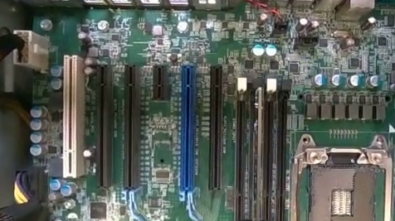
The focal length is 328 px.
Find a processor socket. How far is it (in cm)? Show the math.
Location: (344, 197)
Edge pixels: (290, 195), (392, 196)
Size in the image = sqrt((392 - 290)**2 + (196 - 195)**2) = 102 px
Physical size ~ 7.7 cm
Distance = focal length * physical size / size in the image = 328 * 7.7 / 102 = 24.8 cm
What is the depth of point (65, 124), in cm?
22.5
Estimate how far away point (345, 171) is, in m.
0.24
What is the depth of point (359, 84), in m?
0.24
